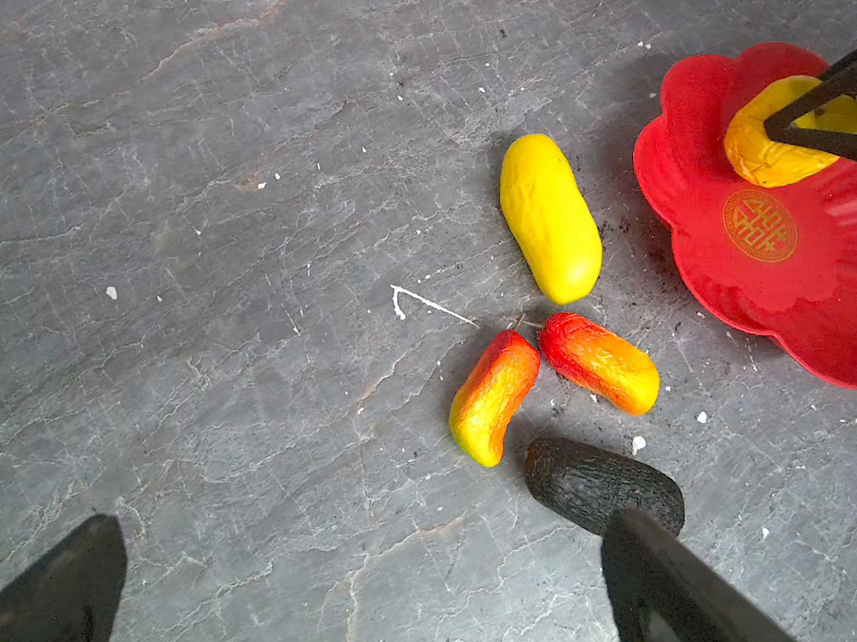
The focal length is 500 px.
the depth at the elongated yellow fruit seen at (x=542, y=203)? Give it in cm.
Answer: 34.9 centimetres.
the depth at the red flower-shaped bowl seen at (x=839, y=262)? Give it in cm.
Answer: 38.4 centimetres.
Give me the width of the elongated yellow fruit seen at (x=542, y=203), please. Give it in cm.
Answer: 5.3 centimetres.
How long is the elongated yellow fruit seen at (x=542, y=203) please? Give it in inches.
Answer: 4.6 inches.
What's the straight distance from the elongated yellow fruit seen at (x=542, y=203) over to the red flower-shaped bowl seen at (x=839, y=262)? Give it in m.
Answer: 0.247 metres.
